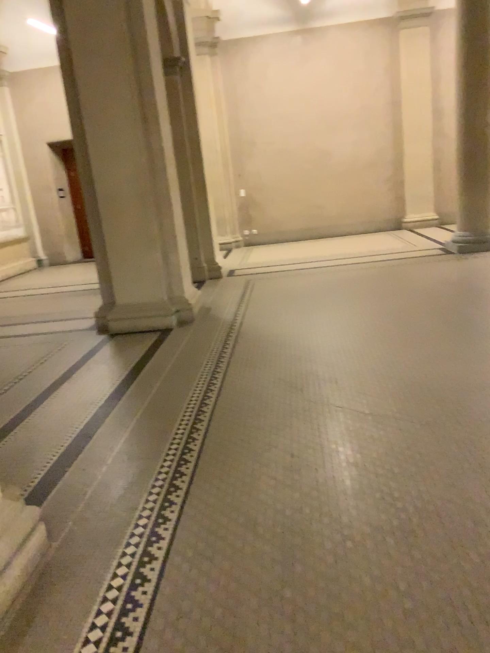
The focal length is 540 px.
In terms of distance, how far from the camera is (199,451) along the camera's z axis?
9.74 feet

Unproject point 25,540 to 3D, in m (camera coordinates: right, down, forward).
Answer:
(-0.83, 0.84, 2.07)

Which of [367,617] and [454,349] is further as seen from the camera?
[454,349]

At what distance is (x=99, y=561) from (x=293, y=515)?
81cm

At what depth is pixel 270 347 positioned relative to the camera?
4590 mm

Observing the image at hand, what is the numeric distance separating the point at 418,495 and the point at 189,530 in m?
1.00

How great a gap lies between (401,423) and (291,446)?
63cm

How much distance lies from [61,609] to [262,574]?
28.6 inches

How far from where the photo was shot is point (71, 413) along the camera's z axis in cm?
367

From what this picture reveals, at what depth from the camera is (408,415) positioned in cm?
309

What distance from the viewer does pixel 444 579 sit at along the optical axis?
186cm

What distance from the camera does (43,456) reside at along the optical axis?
3.06m

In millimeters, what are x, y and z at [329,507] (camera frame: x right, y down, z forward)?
(366, 808, 2328)

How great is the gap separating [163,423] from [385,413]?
1.34 metres

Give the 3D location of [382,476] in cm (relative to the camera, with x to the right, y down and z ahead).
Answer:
(64, 73, 251)

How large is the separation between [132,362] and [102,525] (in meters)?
2.30

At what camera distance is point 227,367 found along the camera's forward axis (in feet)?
13.9

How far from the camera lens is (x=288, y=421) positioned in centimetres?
321

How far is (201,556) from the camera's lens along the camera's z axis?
212 centimetres
